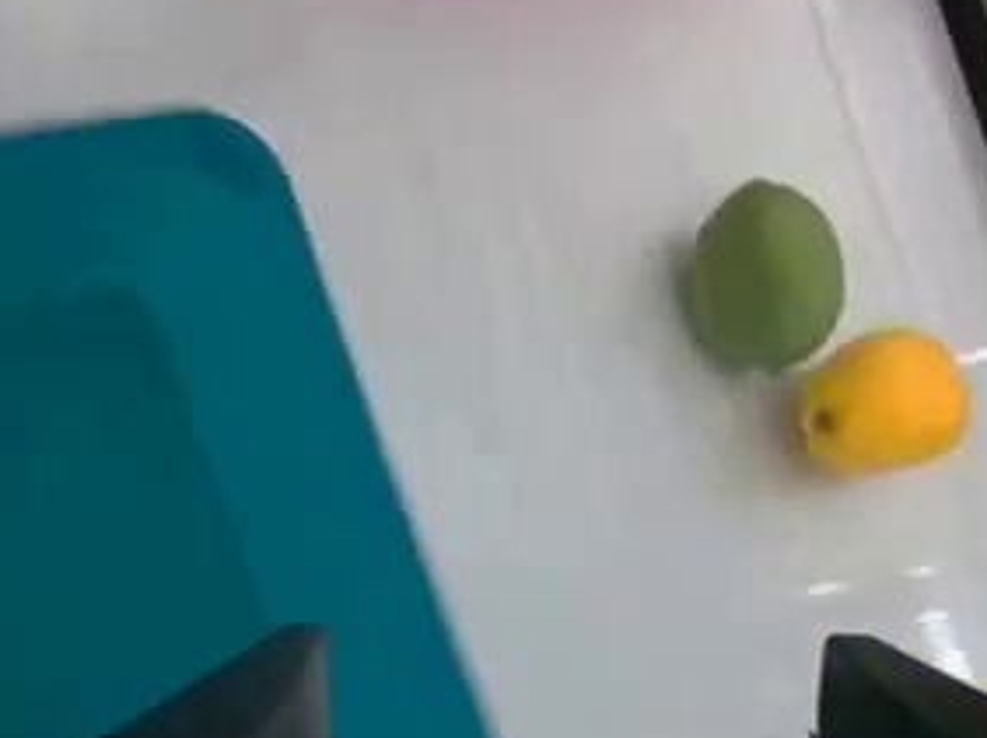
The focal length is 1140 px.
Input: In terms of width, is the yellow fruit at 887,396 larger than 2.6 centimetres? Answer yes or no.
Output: yes
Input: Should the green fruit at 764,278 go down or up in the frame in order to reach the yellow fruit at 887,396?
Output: down
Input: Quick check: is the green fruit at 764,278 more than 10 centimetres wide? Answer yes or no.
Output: no
